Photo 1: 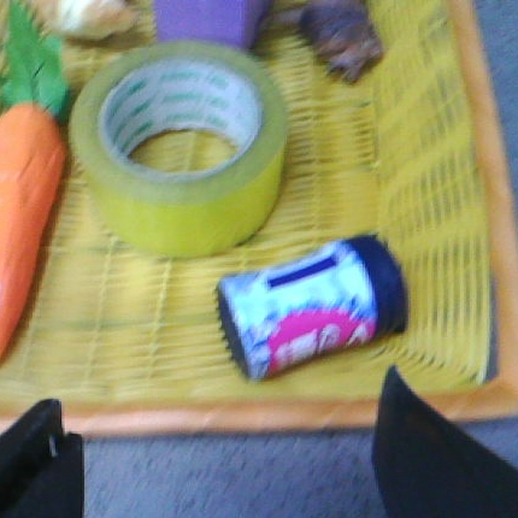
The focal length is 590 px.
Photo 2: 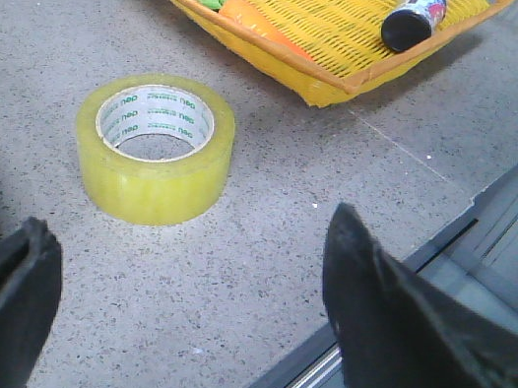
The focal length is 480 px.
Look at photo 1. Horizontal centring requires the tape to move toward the right.
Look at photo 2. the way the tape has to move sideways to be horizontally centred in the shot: right.
